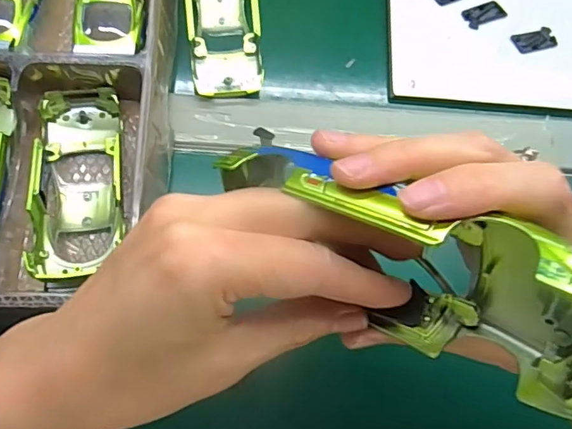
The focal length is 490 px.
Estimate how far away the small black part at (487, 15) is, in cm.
39.4
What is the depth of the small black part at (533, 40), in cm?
38.8
